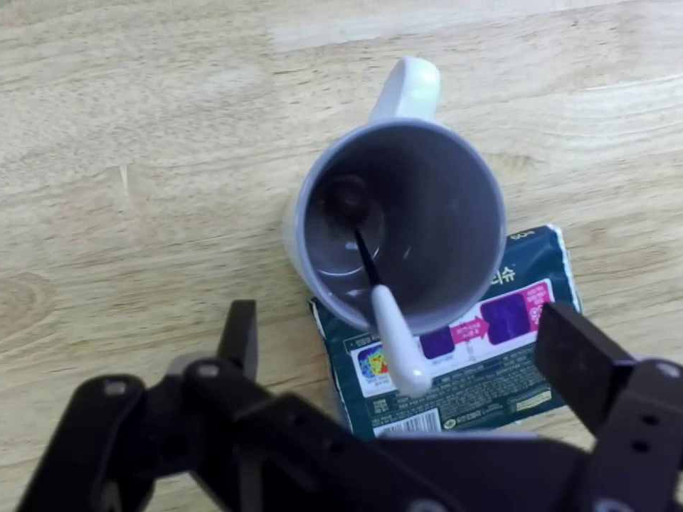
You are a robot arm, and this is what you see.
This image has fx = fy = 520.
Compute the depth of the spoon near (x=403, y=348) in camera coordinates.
approx. 180mm

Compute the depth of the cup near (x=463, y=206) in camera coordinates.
approx. 232mm

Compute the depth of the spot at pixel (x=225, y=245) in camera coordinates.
approx. 313mm

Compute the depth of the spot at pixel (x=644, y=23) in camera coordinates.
approx. 364mm

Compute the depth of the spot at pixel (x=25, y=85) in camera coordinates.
approx. 284mm

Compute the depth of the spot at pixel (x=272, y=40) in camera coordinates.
approx. 313mm

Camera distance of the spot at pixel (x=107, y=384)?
approx. 103mm

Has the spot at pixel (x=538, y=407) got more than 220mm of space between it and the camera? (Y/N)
Y

